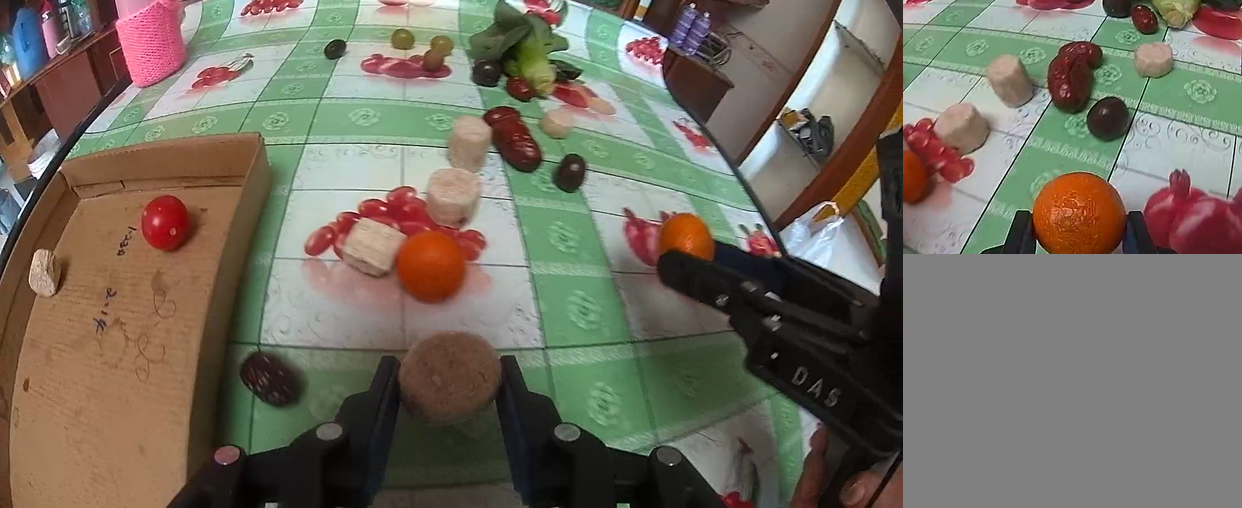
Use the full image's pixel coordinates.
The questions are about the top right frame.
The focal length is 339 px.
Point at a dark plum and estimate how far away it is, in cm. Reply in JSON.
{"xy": [1108, 118], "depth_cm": 19.3}
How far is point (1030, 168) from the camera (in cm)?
19.8
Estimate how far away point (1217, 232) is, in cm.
15.8
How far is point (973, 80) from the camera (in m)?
0.257
